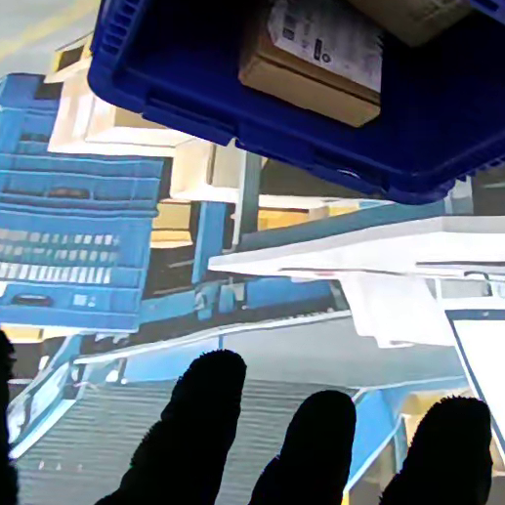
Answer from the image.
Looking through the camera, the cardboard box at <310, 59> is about 360 millimeters away.
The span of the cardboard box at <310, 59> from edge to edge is 100 millimeters.
